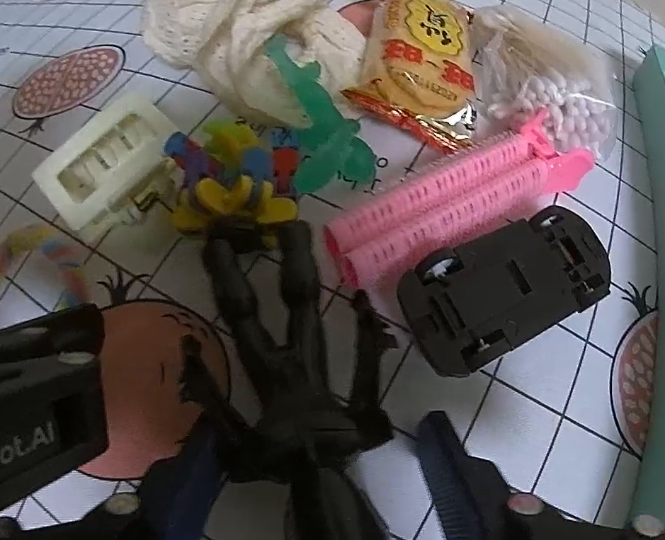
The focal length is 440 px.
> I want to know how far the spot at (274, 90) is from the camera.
150 millimetres
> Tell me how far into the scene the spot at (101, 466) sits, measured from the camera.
115 millimetres
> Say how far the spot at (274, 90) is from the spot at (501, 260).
99 millimetres
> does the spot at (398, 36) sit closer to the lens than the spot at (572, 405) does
no
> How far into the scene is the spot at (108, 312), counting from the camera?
137 millimetres
